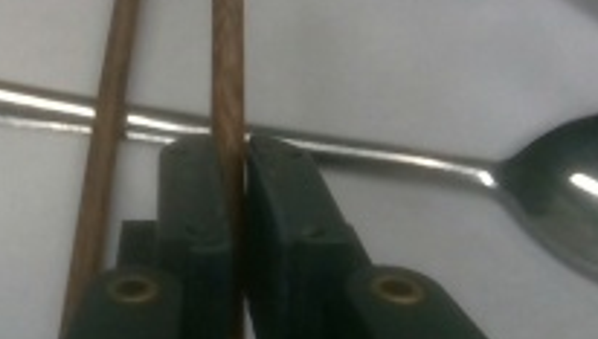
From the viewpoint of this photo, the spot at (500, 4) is 0.155m away.
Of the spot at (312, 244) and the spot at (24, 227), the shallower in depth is the spot at (312, 244).
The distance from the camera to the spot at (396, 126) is 0.143m.
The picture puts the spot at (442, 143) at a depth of 0.144m.
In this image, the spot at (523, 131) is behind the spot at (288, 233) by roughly 0.073m.
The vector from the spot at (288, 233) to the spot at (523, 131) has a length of 0.089m.
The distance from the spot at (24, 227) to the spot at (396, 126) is 0.082m.
